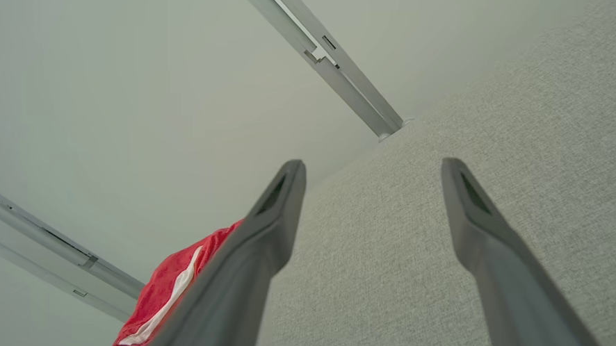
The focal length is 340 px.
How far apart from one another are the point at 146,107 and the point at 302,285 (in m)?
0.692

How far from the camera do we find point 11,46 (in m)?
0.836

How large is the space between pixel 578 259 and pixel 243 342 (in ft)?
0.654

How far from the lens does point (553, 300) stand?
60 millimetres

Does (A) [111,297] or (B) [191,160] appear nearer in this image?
(B) [191,160]

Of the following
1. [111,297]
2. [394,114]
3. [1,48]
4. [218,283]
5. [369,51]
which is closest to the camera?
[218,283]

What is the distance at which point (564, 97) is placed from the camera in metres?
0.261

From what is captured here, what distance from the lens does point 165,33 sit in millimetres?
759

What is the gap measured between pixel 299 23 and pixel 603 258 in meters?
0.667

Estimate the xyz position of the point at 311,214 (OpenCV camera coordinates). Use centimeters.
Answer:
(0.7, 5.6, 47.9)

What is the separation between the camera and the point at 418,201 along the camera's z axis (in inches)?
12.48

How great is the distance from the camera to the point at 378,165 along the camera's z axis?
435 mm

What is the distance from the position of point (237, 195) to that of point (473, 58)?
2.300ft

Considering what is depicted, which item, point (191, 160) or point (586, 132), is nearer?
point (586, 132)

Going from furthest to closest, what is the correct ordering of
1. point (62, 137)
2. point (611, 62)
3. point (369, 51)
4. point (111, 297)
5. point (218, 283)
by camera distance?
point (111, 297), point (62, 137), point (369, 51), point (611, 62), point (218, 283)

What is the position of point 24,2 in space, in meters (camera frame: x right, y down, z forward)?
(-0.603, -0.364, 0.767)

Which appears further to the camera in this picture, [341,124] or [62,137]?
[62,137]

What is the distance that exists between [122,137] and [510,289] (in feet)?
3.348

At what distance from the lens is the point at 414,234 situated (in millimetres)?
291

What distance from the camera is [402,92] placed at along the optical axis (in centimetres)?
73.4

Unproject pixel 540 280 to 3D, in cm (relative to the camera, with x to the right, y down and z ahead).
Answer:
(4.6, 2.2, 6.4)

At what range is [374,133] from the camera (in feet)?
2.679

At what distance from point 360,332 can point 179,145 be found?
0.776m
